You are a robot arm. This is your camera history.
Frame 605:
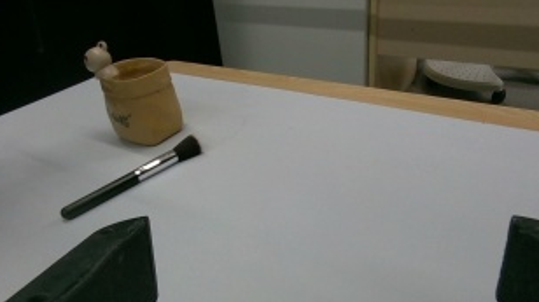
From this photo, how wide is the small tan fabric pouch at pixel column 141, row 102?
Around 0.08 m across.
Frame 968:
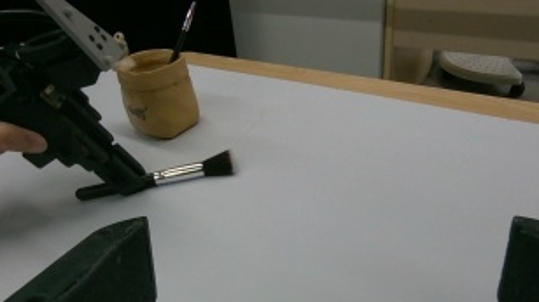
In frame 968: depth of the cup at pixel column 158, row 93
It's about 0.39 m away.
